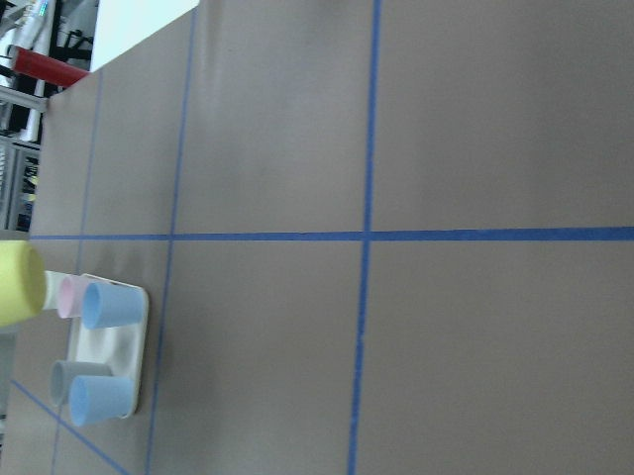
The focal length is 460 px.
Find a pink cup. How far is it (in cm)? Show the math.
Location: (73, 286)
Endpoints: (61, 318), (81, 276)
Span in pixels = √((81 - 61)² + (318 - 276)²) = 47 px
Actual span ≈ 8.3 cm
Distance = focal length · actual span / span in pixels = 460 · 8.3 / 47 = 81.2 cm
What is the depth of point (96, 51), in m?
1.387
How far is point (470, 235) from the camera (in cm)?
39.6
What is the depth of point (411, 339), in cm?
42.2
